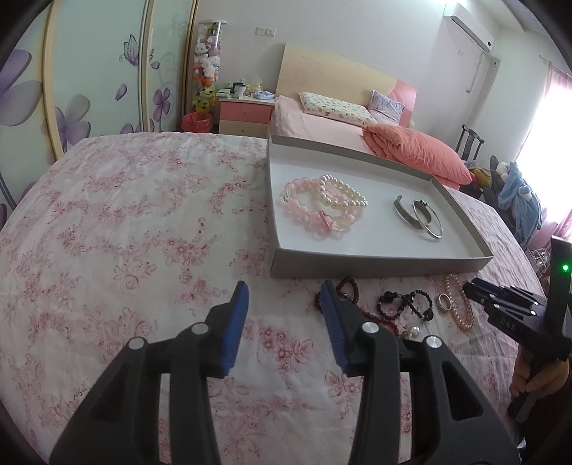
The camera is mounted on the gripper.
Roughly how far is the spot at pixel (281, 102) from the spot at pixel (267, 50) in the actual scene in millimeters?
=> 598 millimetres
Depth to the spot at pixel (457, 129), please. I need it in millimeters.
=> 2096 millimetres
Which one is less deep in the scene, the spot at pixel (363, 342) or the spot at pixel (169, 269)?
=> The spot at pixel (363, 342)
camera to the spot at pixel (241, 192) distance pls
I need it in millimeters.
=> 238 millimetres
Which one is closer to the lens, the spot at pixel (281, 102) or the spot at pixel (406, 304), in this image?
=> The spot at pixel (406, 304)
